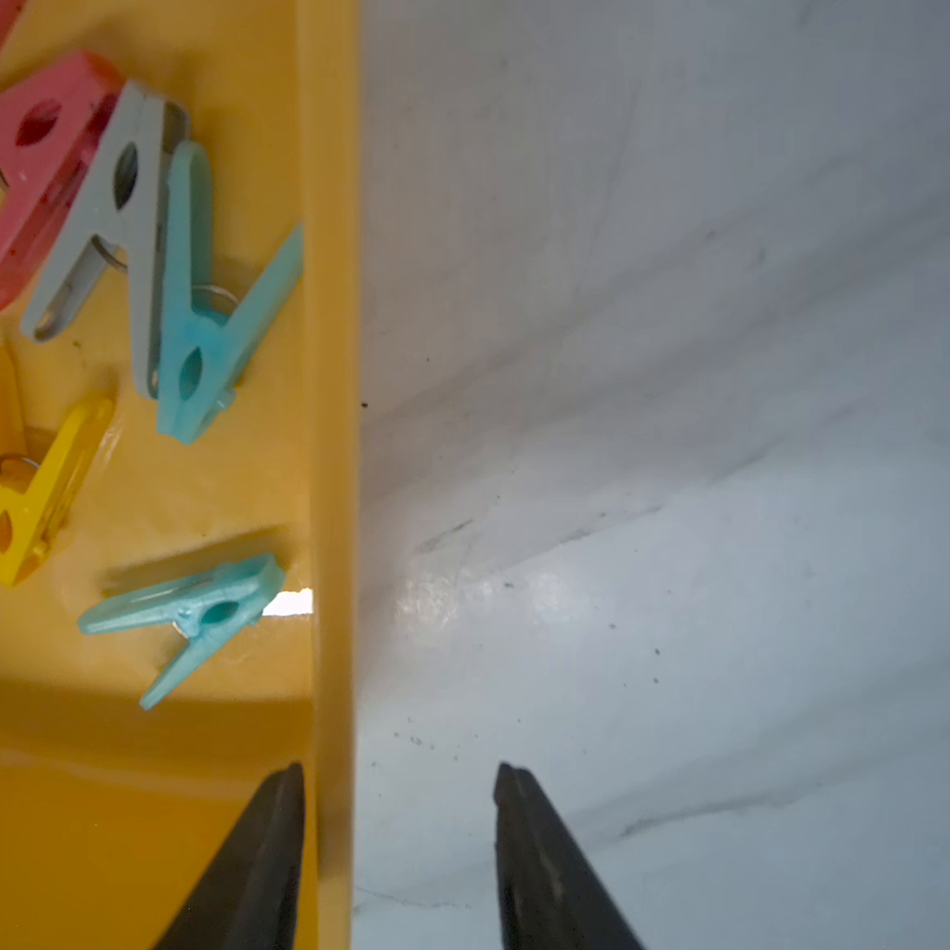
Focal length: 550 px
If the robot visits the yellow clothespin at pixel (x=26, y=490) first and then the teal clothespin at pixel (x=216, y=601), which way does it travel between them, right or left?
right
Which side of the yellow clothespin at pixel (x=26, y=490) is its far side from the gripper, right or left, as the camera sees it?
left
